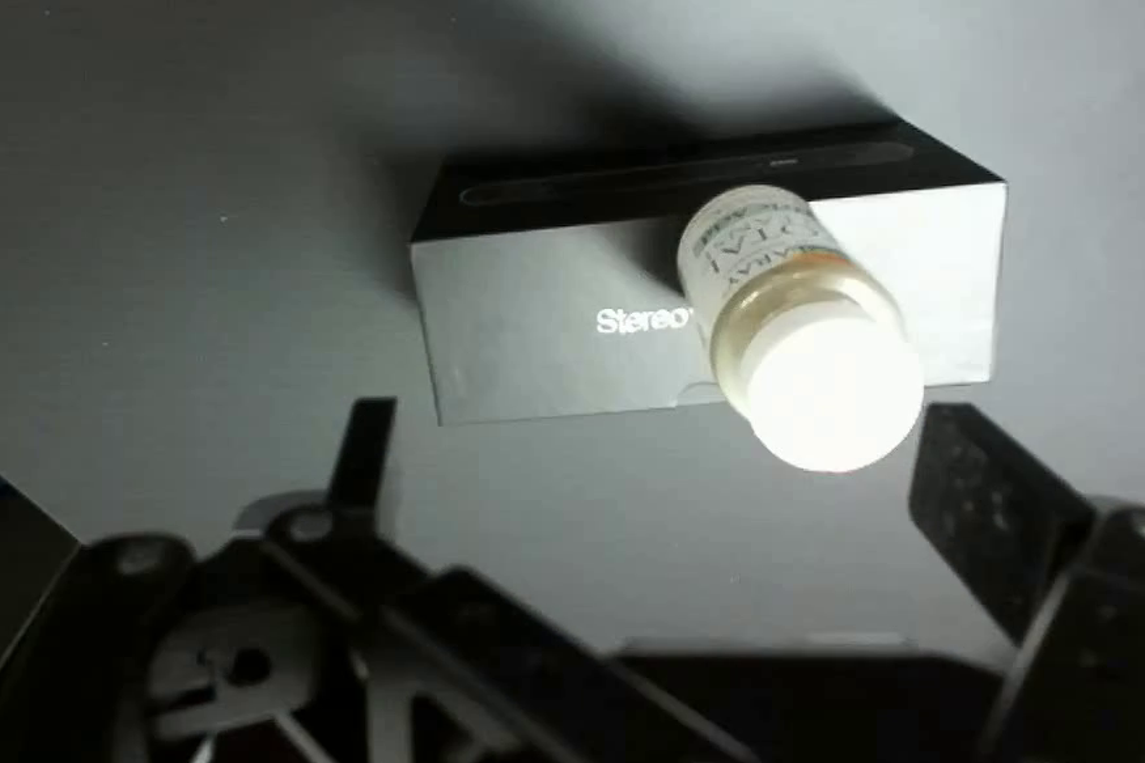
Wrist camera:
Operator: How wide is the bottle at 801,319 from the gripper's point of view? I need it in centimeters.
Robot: approximately 4.6 cm
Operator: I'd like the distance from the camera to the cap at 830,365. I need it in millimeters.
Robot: approximately 225 mm
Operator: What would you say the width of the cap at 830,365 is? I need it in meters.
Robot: approximately 0.041 m
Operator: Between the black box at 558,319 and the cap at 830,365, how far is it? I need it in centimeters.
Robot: approximately 13.0 cm
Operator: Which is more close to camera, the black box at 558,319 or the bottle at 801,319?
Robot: the bottle
